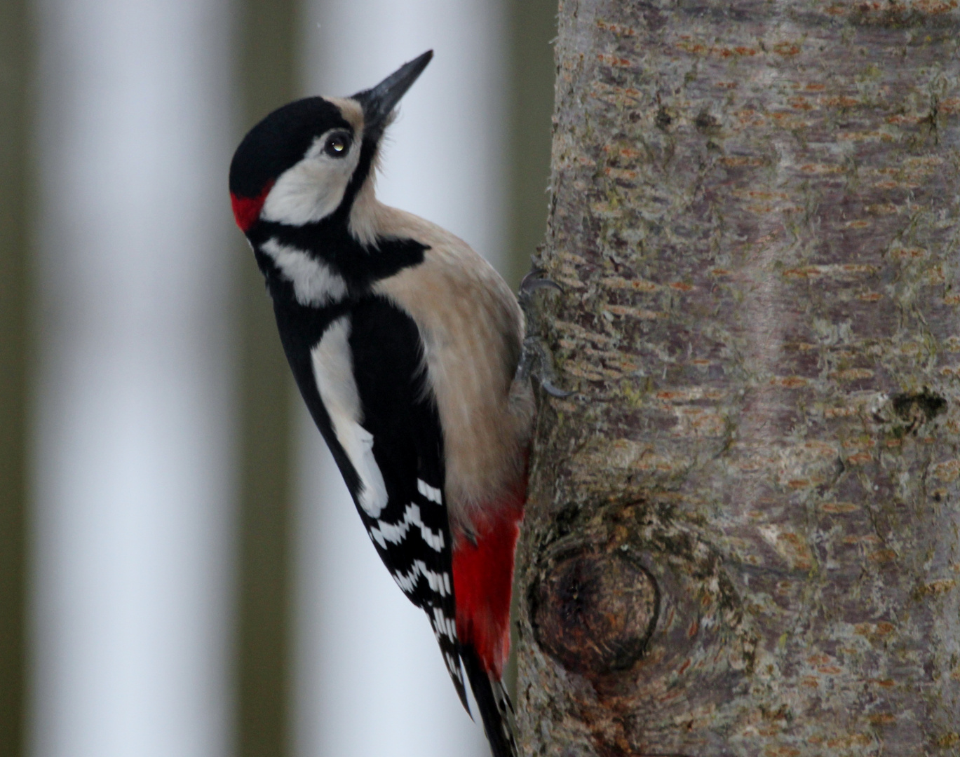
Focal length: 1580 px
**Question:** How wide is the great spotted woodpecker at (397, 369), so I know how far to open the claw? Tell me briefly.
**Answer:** Approximately 2.6 inches.

